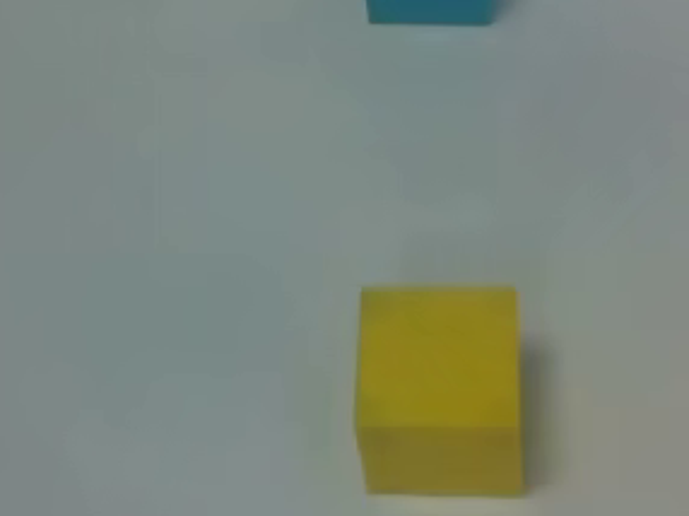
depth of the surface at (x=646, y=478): 37.7 centimetres
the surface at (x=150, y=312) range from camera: 42.3 centimetres
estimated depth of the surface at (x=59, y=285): 43.3 centimetres
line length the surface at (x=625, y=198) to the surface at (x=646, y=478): 8.8 centimetres
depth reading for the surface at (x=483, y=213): 43.0 centimetres
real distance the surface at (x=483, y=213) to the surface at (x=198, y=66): 11.3 centimetres
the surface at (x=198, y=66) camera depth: 47.8 centimetres
